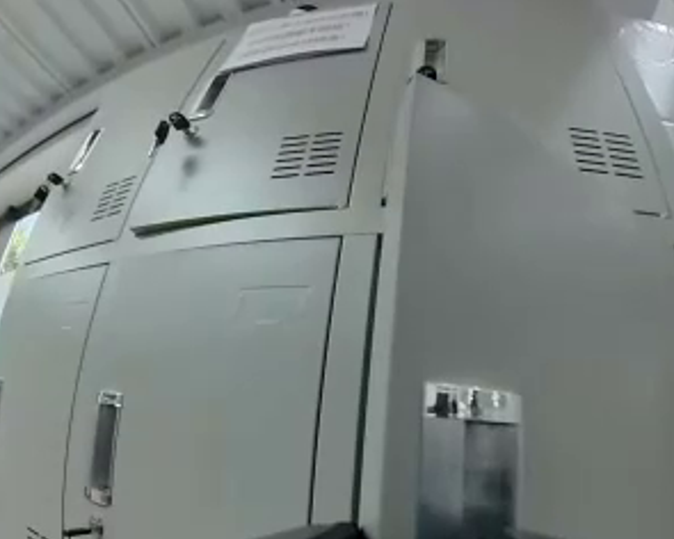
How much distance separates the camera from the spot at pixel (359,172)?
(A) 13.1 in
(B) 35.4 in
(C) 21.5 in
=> A
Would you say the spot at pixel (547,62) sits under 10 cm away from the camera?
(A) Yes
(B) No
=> B
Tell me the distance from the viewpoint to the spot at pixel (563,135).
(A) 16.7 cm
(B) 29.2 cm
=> B
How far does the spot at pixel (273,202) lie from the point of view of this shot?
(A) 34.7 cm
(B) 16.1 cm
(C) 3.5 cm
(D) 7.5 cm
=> A
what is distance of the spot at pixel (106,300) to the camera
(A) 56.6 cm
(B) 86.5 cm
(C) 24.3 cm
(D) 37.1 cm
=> D
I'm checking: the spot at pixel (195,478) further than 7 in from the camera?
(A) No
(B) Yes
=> B
